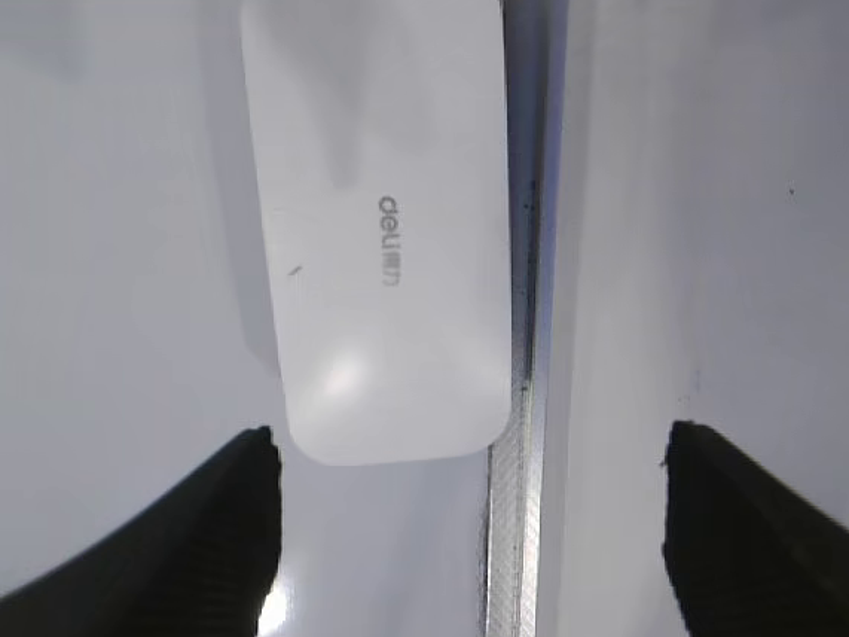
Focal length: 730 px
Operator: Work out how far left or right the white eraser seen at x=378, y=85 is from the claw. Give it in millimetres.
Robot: left 20
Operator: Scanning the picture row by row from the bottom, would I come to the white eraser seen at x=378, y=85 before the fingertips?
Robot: no
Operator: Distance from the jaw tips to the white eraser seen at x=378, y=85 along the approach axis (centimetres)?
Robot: 7.3
